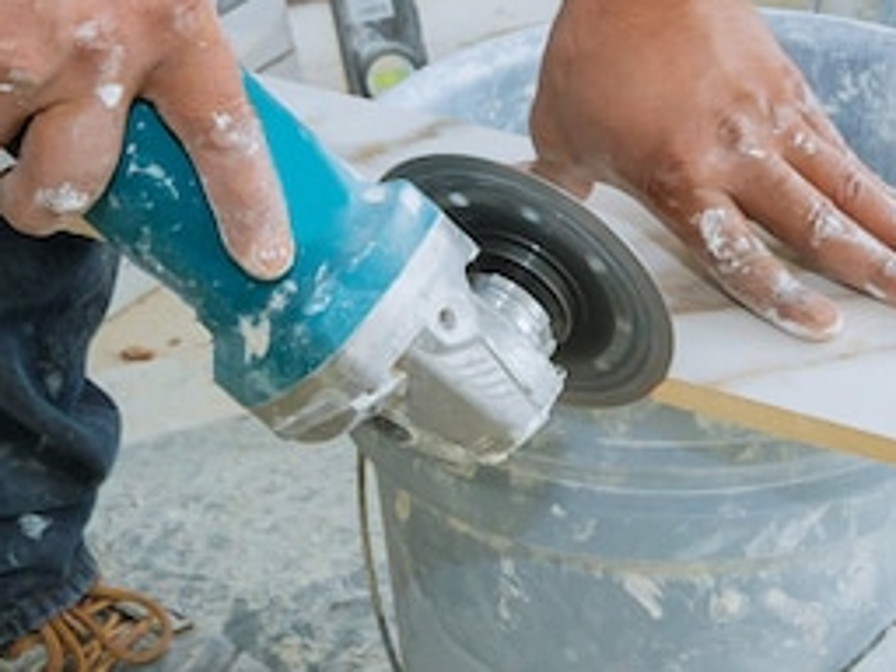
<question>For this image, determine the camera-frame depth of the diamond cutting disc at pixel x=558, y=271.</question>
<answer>about 100.4 centimeters</answer>
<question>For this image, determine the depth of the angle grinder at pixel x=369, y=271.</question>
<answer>about 93.8 centimeters</answer>
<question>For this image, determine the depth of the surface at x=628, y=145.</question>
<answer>about 106.7 centimeters</answer>
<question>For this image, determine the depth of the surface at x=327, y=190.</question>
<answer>about 94.2 centimeters</answer>
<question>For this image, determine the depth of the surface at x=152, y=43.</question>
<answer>about 88.4 centimeters</answer>
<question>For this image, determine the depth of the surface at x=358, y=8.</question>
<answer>about 194.1 centimeters</answer>
